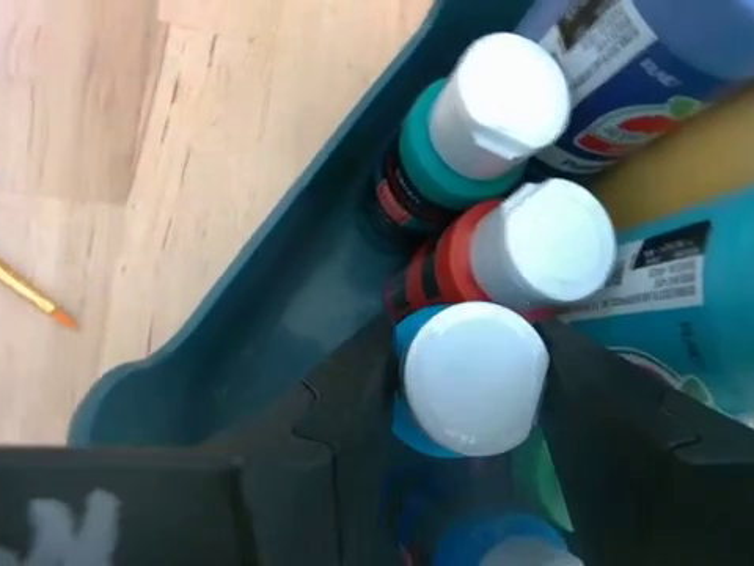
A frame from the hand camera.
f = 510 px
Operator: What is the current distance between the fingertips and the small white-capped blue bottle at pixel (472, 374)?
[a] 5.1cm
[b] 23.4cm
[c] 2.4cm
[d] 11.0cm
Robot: [c]
